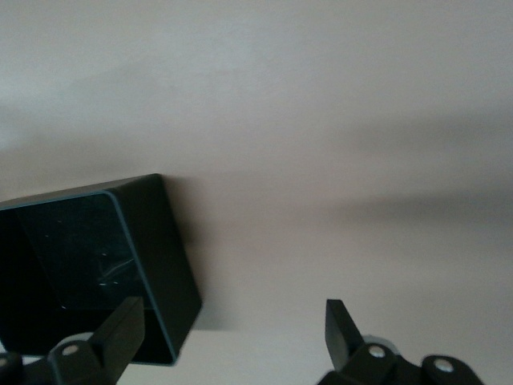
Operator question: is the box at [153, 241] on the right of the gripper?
no
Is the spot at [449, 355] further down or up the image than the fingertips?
down
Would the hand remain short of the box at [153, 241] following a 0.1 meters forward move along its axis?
yes
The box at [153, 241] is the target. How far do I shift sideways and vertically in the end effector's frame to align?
left: 0.114 meters / down: 0.023 meters
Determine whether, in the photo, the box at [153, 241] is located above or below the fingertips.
above
